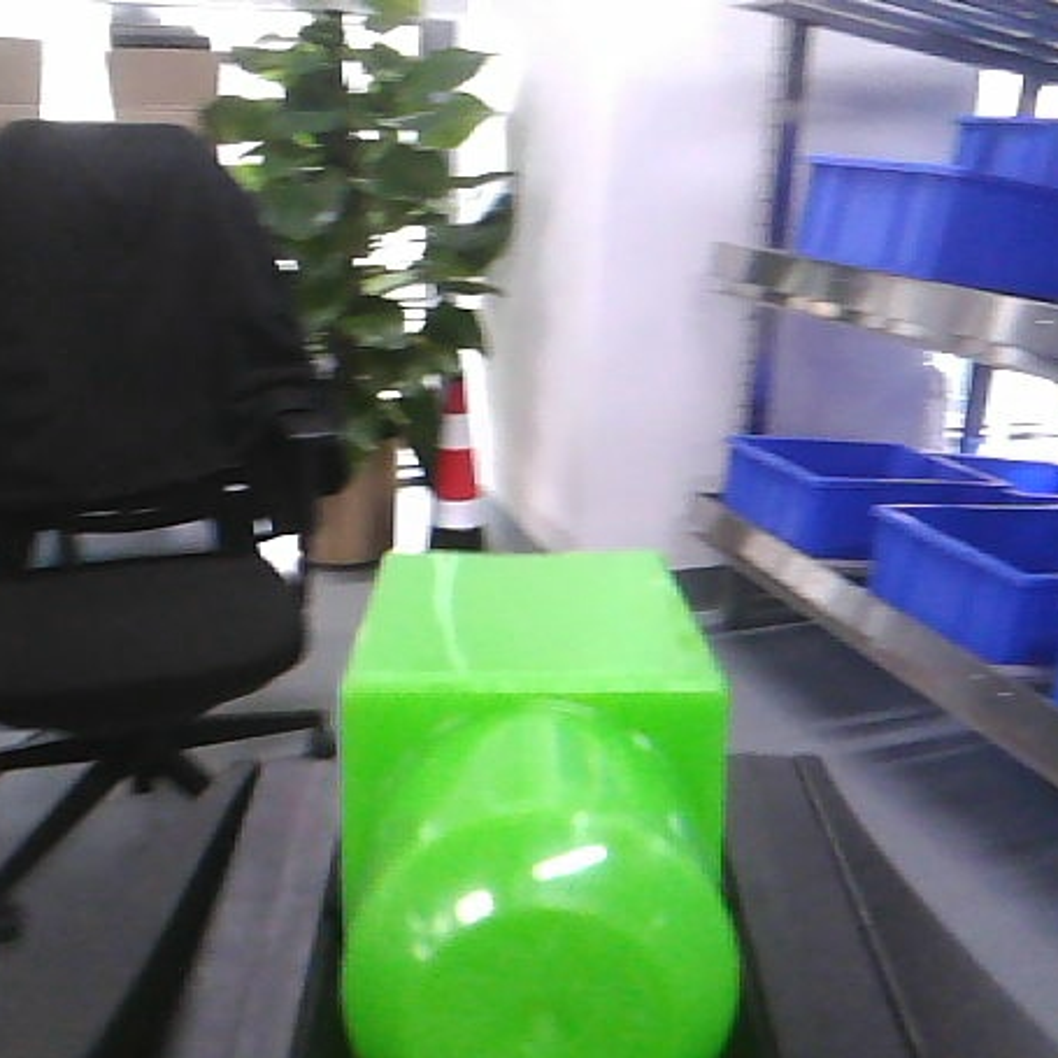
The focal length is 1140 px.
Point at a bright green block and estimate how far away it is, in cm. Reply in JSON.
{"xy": [533, 863], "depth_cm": 7.6}
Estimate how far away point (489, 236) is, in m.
2.674
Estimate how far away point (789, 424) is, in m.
2.506
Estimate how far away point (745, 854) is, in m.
0.092
